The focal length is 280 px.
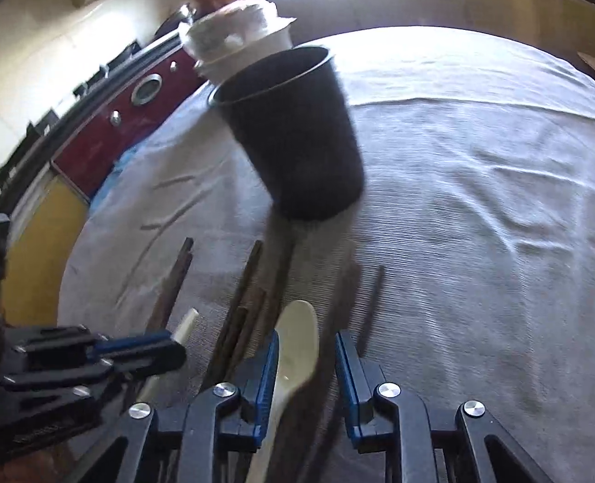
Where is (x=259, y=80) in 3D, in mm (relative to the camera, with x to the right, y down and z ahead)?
(-27, -115, 177)

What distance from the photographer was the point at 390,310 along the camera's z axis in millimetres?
145

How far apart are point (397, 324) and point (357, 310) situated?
2.4 cm

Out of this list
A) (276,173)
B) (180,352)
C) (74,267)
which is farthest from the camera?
(74,267)

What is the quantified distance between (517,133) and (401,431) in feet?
0.847

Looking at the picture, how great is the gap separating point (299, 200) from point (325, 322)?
0.083 meters

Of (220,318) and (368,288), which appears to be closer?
(368,288)

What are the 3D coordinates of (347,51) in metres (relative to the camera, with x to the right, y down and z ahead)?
(0.086, -0.342, 0.417)

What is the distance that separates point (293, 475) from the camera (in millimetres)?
107

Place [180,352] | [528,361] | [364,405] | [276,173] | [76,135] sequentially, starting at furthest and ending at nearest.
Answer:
[76,135], [276,173], [180,352], [528,361], [364,405]

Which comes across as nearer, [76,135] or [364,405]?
[364,405]

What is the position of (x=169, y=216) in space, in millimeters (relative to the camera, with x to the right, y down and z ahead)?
(-137, -29, 283)

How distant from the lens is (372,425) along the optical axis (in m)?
0.066

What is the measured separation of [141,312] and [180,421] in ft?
0.594

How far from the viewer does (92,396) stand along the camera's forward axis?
0.284 ft

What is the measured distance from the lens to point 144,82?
1.754ft

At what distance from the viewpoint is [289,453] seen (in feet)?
0.380

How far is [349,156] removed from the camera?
0.176 meters

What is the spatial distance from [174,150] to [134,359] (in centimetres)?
35.4

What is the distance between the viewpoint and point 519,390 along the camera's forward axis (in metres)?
0.091

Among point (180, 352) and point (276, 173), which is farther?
point (276, 173)

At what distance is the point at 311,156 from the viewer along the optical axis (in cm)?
16.0

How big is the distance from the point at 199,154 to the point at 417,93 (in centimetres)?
27.6
